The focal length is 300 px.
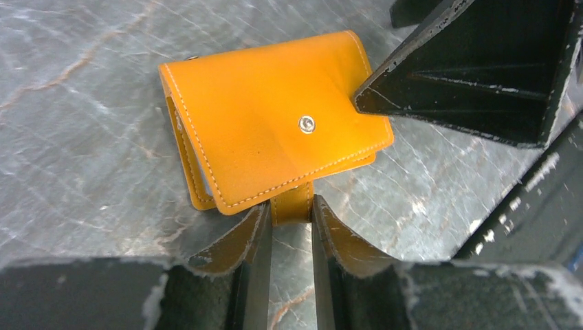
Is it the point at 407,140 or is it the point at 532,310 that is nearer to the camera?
the point at 532,310

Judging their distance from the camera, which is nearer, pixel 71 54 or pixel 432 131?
pixel 71 54

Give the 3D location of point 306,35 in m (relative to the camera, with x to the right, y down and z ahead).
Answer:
(0.006, -0.078, 0.177)

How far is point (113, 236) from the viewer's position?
0.132 meters

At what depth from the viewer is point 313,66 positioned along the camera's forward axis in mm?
149

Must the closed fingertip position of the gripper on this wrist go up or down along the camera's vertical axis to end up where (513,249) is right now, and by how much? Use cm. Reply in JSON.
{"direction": "down", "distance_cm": 3.7}

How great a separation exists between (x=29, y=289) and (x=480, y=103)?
0.140 m

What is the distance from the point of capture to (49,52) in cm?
13.7

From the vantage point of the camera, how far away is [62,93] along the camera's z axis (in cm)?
13.5

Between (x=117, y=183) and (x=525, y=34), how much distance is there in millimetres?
168

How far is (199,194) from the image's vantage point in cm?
14.0

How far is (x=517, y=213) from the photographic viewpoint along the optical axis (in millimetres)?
201

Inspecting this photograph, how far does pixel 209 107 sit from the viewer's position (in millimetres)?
127

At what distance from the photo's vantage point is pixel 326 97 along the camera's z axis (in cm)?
14.7

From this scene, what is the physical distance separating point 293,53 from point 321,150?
5.1cm

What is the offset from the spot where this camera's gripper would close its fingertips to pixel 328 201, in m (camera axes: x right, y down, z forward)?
(0.020, 0.001, 0.014)

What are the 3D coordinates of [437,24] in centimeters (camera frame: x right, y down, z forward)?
(4.8, -4.8, 10.1)

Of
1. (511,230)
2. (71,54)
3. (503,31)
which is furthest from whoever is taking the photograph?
(511,230)

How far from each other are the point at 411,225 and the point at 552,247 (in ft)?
0.379

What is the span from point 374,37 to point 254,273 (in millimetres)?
169

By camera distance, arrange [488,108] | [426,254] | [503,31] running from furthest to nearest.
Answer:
1. [426,254]
2. [488,108]
3. [503,31]

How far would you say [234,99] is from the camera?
0.430ft

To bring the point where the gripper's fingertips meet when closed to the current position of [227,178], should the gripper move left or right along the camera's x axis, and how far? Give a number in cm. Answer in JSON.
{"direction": "left", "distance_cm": 2.6}

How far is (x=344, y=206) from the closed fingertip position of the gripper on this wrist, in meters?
0.033

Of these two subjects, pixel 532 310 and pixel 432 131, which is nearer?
pixel 532 310

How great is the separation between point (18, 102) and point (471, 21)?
18.4cm

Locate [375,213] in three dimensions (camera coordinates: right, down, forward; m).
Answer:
(0.045, 0.027, 0.170)
